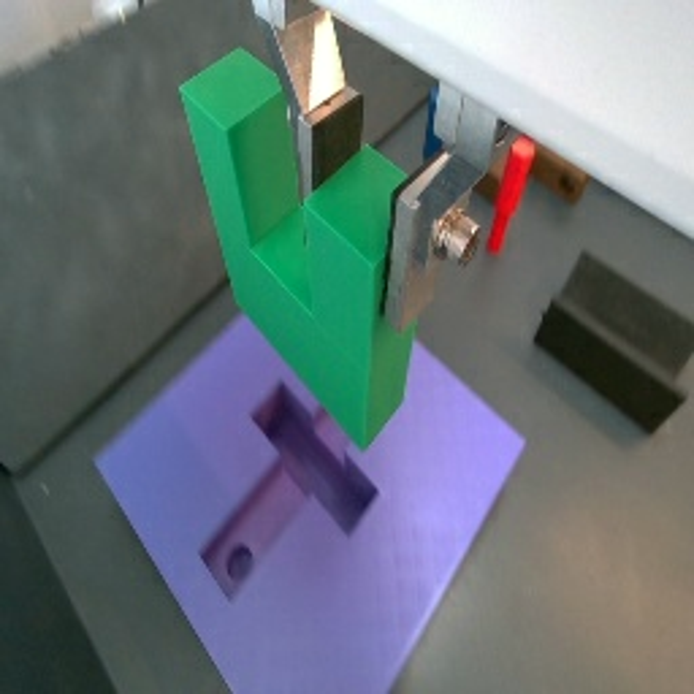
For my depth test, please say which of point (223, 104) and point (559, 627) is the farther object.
Point (559, 627).

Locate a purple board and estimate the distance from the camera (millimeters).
(421, 532), 290 millimetres

